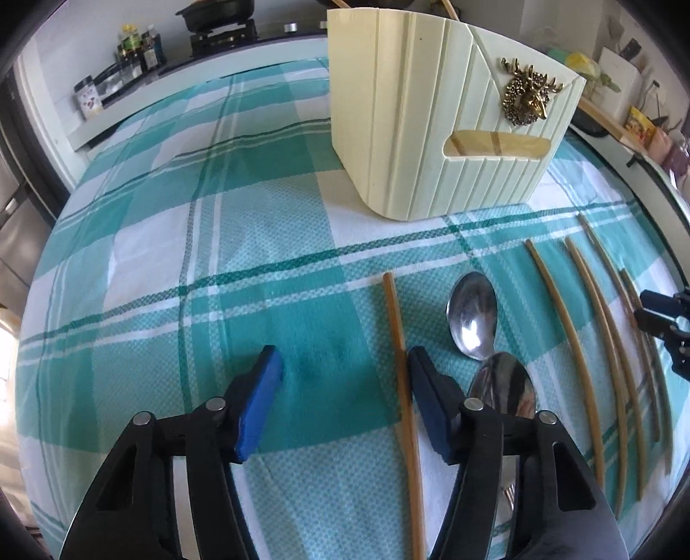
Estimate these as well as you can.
1. What distance is the surface at (337, 490) from the camera at?
9.0 cm
2. What distance is the surface at (528, 151) from the camera at?
12.9 cm
3. What distance is the surface at (460, 415) from the camera at?
6.9 cm
